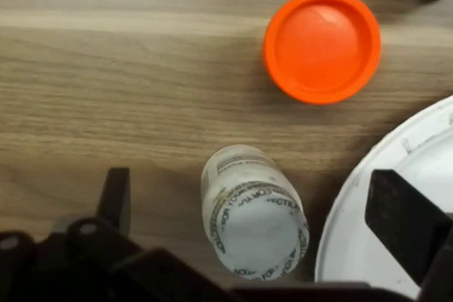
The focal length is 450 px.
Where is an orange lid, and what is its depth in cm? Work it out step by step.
Position in the image: (322, 37)
Endpoints: (263, 47), (380, 47)
Span in pixels = 380 - 263 = 117 px
Physical span ≈ 5.1 cm
Depth = focal length * physical span / span in pixels = 450 * 5.1 / 117 = 19.6 cm
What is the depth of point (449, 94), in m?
0.249
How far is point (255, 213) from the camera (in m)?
0.180
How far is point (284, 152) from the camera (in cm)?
26.0
